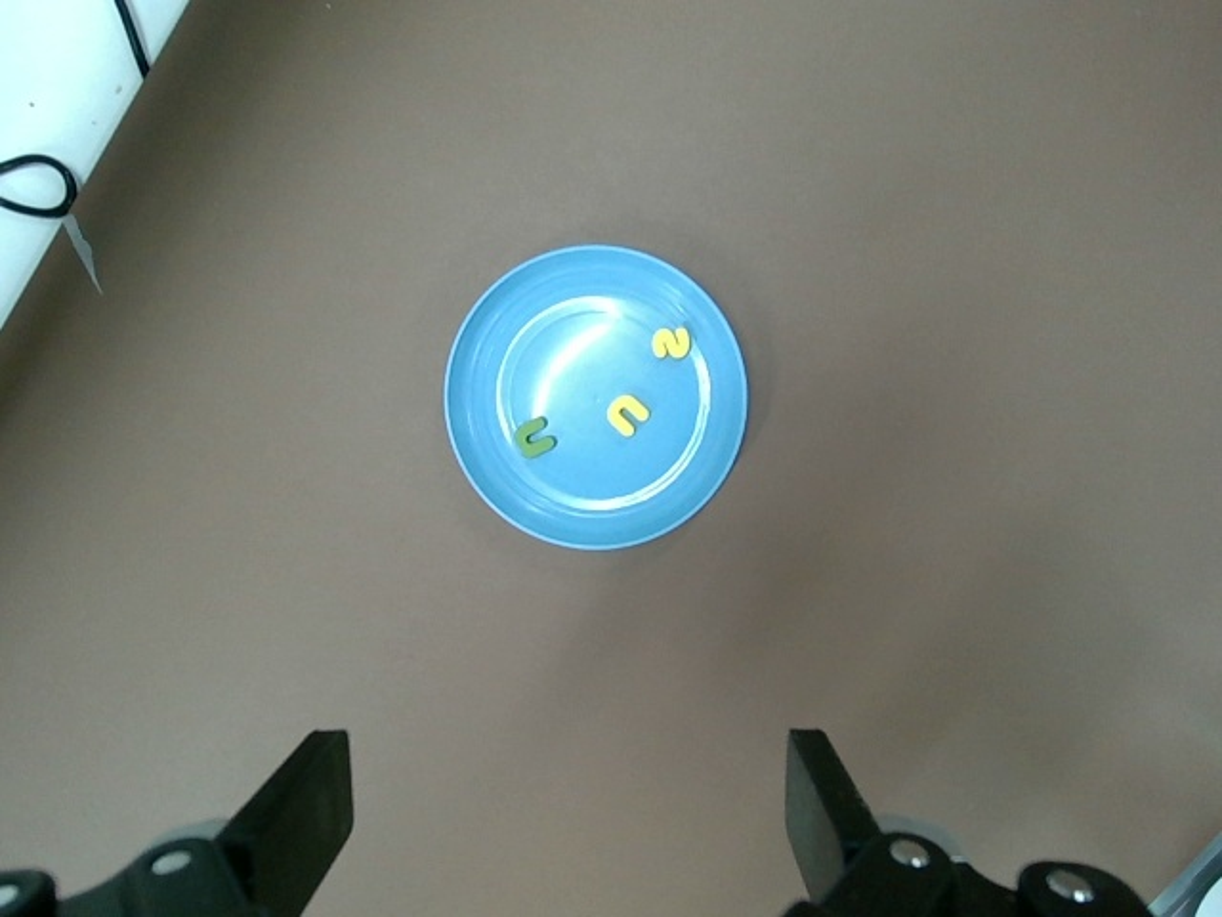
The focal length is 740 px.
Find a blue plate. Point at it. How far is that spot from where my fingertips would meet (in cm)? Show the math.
Where the fingertips would meet: pixel (570, 746), depth: about 16.4 cm
Blue plate: pixel (596, 373), depth: about 49.9 cm
Ahead = object depth - fingertip depth = 49.9 - 16.4 = 33.5 cm
Right of the fingertips: about -0.3 cm
Down from the fingertips: about -12.5 cm
Straight-line distance = sqrt(ahead^2 + right^2 + down^2) = sqrt(33.5^2 + (-0.3)^2 + (-12.5)^2) = 35.8 cm
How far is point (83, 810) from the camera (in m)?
0.562
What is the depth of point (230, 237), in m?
0.499
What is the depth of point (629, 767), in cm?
54.0
